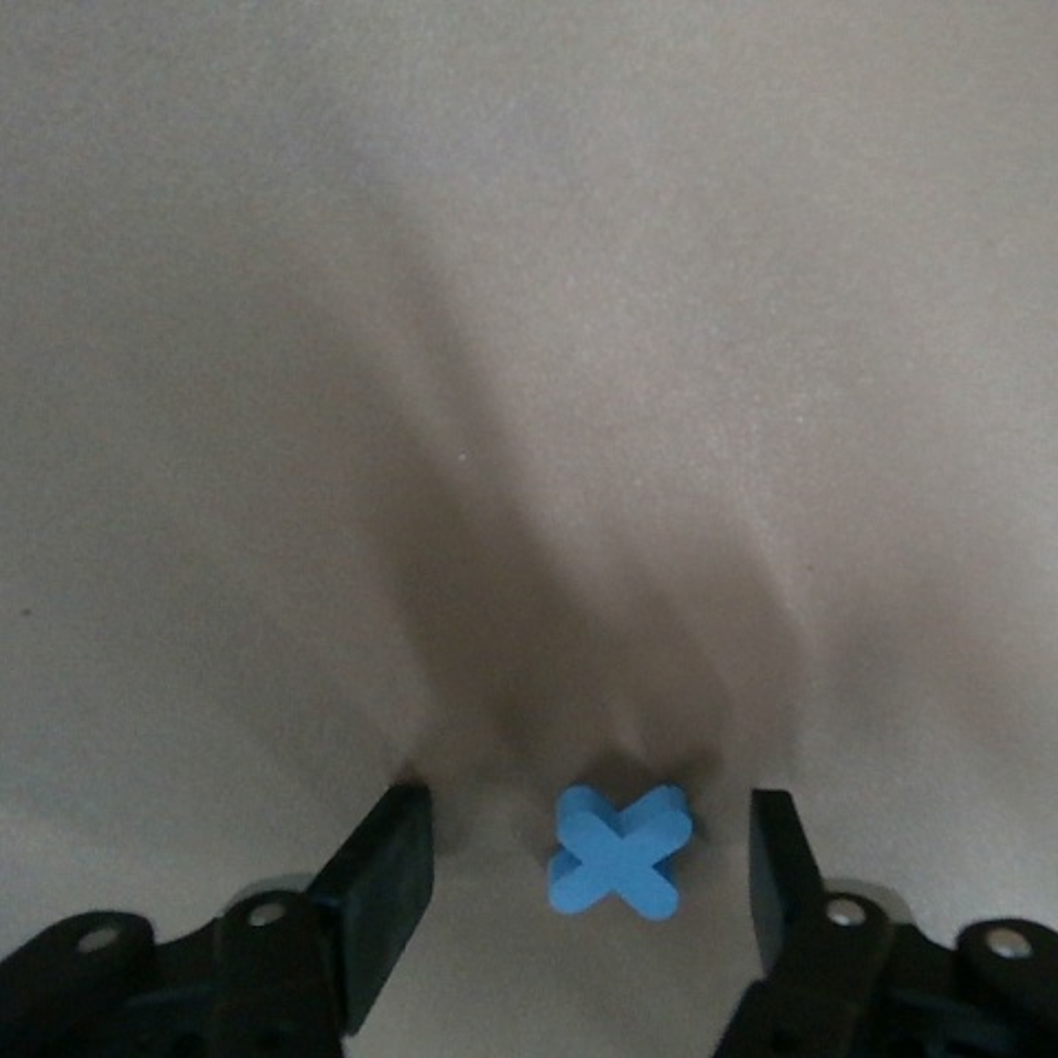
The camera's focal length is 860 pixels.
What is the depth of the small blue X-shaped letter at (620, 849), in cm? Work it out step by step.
True size ≈ 2.1 cm
Edges: (559, 845), (675, 853)
Size in the image = √((675 - 559)² + (853 - 845)²) = 116 px
Depth = focal length × true size / size in the image = 860 × 2.1 / 116 = 15.6 cm
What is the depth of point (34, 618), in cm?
13.0
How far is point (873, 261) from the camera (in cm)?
13.2
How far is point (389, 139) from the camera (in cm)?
11.7
